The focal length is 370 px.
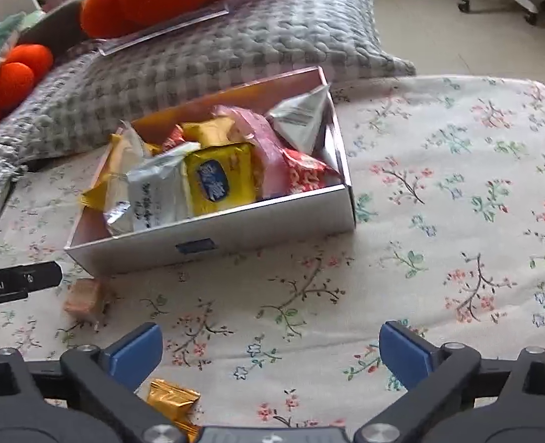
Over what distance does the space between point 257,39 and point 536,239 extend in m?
0.384

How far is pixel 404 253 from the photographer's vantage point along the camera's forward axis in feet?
0.836

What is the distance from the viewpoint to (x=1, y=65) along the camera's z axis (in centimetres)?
58.3

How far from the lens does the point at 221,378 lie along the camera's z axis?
228 millimetres

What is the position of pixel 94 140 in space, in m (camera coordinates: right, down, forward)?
(-0.264, -0.123, 0.497)

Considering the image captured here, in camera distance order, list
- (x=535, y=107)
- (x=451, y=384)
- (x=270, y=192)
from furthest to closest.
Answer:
(x=535, y=107) → (x=270, y=192) → (x=451, y=384)

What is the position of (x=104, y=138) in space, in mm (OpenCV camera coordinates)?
(-246, -123, 495)

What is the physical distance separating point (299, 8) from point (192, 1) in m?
0.158

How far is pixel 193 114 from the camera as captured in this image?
0.410 meters

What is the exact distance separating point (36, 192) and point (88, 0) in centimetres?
34.0

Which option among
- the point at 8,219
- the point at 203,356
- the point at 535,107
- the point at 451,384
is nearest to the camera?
the point at 451,384

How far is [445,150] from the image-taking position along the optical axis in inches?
12.31

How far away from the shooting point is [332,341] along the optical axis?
0.742ft

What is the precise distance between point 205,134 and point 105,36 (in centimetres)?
37.4

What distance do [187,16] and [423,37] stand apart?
1.058 meters

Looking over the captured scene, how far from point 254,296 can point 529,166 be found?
269 millimetres

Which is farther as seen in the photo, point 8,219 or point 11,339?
point 8,219

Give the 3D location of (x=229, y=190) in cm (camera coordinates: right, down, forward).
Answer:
(-3.3, -2.4, 28.3)

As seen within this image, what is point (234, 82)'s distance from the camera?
427mm

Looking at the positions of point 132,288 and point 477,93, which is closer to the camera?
point 132,288

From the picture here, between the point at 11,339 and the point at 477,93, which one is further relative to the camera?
the point at 477,93

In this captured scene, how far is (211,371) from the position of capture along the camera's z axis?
234 mm

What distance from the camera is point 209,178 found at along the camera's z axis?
0.285 metres
